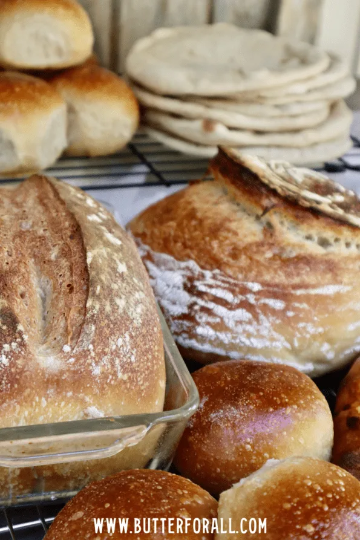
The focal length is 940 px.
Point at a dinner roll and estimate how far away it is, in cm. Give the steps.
Location: (252, 422)
Endpoints: (176, 451), (322, 394)
Span in the image = √((322 − 176)² + (451 − 394)²) = 157 px
Actual span ≈ 8.6 cm
Depth = focal length × actual span ÷ span in the image = 940 × 8.6 ÷ 157 = 51.5 cm
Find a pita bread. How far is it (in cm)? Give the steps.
Location: (251, 137)
Endpoints: (146, 123), (347, 130)
Span in the image = √((347 − 146)² + (130 − 123)²) = 201 px
Actual span ≈ 16.2 cm
Depth = focal length × actual span ÷ span in the image = 940 × 16.2 ÷ 201 = 75.8 cm
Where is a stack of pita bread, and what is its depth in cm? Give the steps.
Location: (242, 94)
Endpoints: (126, 70), (351, 115)
Span in the image = √((351 − 126)² + (115 − 70)²) = 229 px
Actual span ≈ 18.7 cm
Depth = focal length × actual span ÷ span in the image = 940 × 18.7 ÷ 229 = 76.8 cm
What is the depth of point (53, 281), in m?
0.519
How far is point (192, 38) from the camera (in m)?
0.823
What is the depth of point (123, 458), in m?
0.501
